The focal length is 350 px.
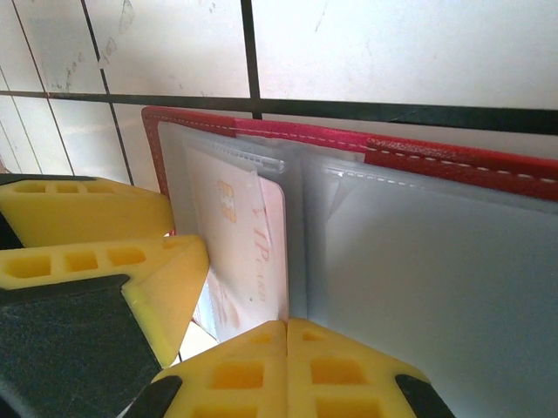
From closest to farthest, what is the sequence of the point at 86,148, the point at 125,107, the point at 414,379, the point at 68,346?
the point at 414,379, the point at 68,346, the point at 125,107, the point at 86,148

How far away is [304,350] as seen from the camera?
7.2 cm

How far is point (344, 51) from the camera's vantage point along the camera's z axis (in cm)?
7.2

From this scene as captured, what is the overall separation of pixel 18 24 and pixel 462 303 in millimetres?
277

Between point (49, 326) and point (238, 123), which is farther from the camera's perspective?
point (238, 123)

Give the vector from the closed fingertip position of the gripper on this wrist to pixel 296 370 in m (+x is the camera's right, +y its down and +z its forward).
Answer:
(0.001, -0.005, -0.029)

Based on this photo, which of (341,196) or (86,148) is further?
(86,148)

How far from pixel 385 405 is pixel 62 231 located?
0.13m

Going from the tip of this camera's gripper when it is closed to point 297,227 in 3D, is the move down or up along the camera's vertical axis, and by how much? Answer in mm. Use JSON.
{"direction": "up", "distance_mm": 31}

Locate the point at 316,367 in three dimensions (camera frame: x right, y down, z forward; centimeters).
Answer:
(0.8, 3.2, 7.0)

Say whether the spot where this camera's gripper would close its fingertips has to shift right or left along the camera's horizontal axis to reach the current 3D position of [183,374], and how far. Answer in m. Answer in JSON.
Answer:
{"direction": "left", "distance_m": 0.020}

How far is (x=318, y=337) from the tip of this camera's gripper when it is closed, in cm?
1.7

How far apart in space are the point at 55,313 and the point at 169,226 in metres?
0.08

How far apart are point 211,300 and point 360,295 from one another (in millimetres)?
74

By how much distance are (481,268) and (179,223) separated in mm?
113

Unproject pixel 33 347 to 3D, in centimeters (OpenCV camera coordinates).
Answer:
(-5.7, 3.1, 7.9)

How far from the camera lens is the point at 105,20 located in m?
0.14

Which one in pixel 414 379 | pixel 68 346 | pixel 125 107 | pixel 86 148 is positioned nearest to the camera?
pixel 414 379

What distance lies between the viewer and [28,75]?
0.23 meters

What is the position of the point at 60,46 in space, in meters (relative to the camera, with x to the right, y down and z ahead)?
(-0.114, -0.087, 0.177)

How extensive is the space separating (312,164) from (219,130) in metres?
0.04

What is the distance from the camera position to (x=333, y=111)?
0.08 metres

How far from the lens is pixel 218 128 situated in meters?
0.11

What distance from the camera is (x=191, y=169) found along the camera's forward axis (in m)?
0.12

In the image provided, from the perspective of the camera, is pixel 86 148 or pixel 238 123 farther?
pixel 86 148

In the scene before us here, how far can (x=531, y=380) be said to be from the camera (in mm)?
64

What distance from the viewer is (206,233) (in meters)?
0.12
